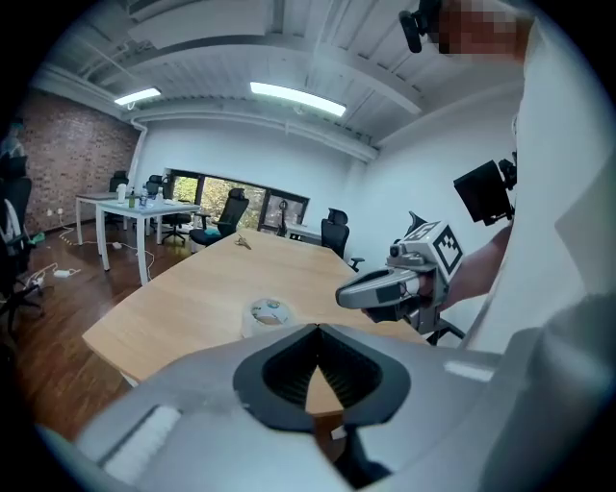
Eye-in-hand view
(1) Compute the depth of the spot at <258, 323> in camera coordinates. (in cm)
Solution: 23.4 cm
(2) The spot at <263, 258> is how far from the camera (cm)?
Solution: 67.3 cm
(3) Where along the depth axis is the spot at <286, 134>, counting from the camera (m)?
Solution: 2.097 m
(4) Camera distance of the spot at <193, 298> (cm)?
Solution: 28.3 cm
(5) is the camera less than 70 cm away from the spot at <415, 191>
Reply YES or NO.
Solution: NO
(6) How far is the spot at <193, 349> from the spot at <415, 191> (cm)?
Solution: 185.5 cm
